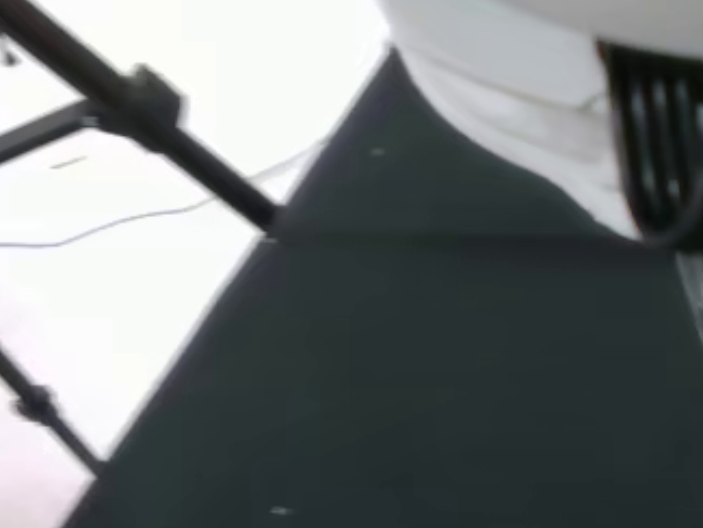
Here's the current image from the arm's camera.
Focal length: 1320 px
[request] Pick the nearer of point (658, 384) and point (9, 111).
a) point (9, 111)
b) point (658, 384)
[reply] b) point (658, 384)
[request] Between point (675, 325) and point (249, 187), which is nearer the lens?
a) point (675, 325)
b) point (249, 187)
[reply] a) point (675, 325)
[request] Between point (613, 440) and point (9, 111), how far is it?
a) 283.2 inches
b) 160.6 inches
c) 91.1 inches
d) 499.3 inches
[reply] c) 91.1 inches
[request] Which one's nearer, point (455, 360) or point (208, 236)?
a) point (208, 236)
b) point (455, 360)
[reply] b) point (455, 360)
